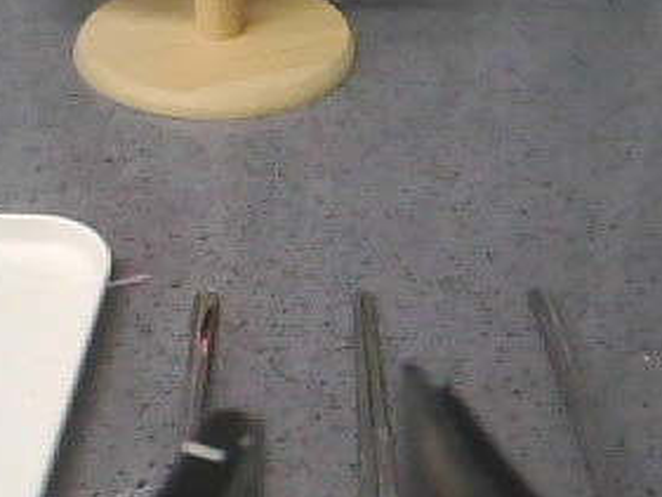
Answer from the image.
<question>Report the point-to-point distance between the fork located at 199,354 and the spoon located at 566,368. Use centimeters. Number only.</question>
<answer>13.2</answer>
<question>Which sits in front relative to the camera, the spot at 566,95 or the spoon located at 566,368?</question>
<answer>spoon located at 566,368</answer>
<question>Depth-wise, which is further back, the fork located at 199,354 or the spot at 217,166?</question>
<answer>spot at 217,166</answer>
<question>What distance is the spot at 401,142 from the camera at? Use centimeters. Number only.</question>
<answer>54.5</answer>
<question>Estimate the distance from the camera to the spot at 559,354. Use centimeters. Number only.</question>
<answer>42.4</answer>
